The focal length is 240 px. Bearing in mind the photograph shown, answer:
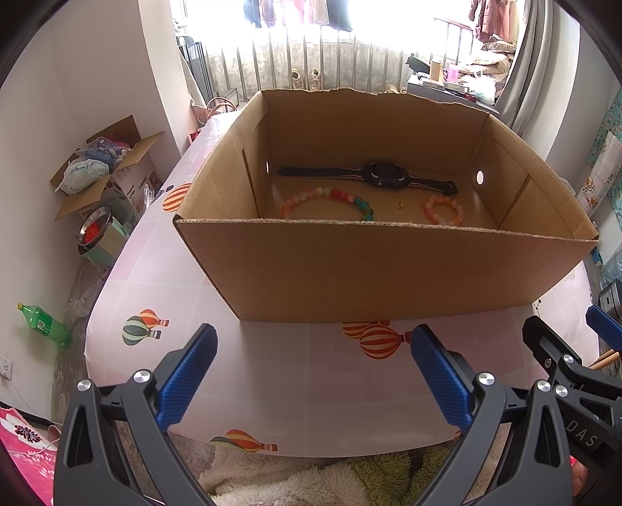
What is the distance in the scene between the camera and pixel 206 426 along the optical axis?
0.127 m

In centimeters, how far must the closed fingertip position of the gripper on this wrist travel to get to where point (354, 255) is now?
5.2

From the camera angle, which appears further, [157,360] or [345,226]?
[157,360]

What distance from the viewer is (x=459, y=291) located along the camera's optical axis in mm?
132

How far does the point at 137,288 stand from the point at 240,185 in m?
0.152

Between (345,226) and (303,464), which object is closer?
(345,226)

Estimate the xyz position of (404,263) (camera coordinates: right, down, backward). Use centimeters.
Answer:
(4.3, 0.1, -10.3)

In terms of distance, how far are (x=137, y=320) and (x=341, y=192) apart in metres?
0.245

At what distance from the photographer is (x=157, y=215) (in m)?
0.256

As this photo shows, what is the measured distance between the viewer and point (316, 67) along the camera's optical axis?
1555mm

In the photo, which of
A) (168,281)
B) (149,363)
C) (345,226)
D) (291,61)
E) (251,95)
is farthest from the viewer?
(251,95)

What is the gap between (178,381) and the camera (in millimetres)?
71

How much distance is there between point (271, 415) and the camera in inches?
5.32

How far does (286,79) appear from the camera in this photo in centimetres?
163.8

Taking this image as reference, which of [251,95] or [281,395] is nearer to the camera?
[281,395]

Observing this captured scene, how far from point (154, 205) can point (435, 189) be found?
37.8cm

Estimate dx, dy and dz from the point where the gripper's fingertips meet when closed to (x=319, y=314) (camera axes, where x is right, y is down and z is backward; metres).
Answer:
(0.006, 0.001, -0.027)

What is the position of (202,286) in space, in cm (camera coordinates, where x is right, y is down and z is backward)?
(-9.6, 2.2, -19.5)

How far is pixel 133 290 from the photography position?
0.631ft

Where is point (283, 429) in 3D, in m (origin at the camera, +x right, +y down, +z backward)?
(-0.018, 0.111, -0.129)

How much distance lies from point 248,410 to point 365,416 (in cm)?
7.9

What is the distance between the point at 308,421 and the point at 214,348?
0.269ft

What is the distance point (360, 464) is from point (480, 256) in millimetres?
147

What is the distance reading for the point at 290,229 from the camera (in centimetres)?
8.7

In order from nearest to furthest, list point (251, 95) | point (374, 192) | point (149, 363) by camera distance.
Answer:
point (149, 363), point (374, 192), point (251, 95)

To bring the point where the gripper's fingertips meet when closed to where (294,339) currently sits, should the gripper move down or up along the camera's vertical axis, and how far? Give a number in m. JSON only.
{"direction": "down", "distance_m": 0.022}

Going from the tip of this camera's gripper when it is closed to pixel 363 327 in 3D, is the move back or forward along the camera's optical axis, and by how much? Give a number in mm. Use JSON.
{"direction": "forward", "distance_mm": 40}
